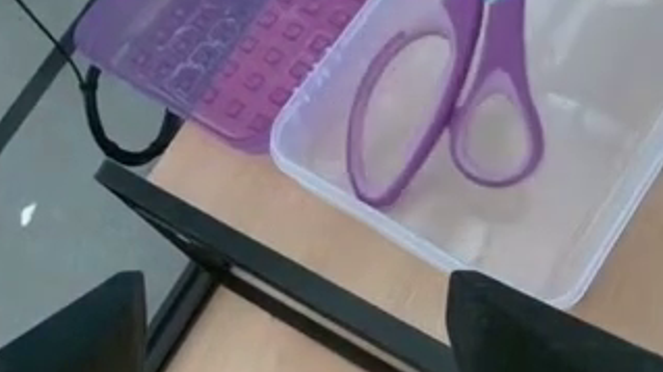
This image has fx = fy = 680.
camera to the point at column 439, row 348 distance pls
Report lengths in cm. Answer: 23.7 cm
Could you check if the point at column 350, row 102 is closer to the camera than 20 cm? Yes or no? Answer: no
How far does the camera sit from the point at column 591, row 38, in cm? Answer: 30.2 cm
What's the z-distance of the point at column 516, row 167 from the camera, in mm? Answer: 285 mm
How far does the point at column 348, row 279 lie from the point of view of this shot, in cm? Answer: 28.5 cm
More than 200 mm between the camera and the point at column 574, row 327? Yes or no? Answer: no
